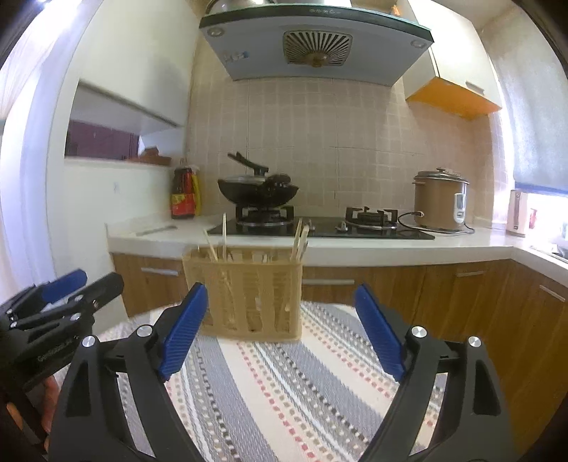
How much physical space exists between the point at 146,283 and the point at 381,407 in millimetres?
684

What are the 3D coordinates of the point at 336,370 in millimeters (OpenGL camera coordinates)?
(76, -196, -257)

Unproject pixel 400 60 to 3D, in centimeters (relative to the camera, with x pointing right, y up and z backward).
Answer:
(53.7, 77.4, -65.4)

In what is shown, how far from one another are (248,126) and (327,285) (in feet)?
2.90

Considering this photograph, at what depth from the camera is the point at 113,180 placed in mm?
569

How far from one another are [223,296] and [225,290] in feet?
0.04

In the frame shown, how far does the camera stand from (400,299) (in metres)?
0.54

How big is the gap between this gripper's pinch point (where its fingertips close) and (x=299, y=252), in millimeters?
161

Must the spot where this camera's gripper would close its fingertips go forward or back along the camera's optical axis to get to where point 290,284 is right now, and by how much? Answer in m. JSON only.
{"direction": "forward", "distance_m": 0.172}

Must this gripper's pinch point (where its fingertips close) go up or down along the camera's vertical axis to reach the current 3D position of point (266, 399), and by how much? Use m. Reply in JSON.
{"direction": "down", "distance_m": 0.171}

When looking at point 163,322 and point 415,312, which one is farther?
point 415,312

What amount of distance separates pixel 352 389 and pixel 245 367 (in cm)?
15.3

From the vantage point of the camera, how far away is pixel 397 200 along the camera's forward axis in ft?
3.42

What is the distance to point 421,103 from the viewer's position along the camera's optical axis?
2.999 ft

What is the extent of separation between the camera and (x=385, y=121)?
0.97 m

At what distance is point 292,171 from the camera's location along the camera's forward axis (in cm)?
105.7

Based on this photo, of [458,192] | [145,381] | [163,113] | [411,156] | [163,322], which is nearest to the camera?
[145,381]

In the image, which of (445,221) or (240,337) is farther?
(445,221)

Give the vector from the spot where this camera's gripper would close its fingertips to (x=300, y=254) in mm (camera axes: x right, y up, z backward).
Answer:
(23, 6, -161)

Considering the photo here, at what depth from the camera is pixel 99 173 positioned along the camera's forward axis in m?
0.49

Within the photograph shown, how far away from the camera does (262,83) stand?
97.5 centimetres

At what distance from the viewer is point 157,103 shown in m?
0.74

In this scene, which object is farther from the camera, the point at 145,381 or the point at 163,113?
the point at 163,113

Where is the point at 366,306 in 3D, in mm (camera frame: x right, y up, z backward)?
(43, -38, -102)

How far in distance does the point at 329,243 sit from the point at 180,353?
486 millimetres

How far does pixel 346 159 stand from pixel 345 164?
0.03 m

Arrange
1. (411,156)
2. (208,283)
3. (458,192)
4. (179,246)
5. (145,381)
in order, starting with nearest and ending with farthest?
(145,381), (208,283), (179,246), (458,192), (411,156)
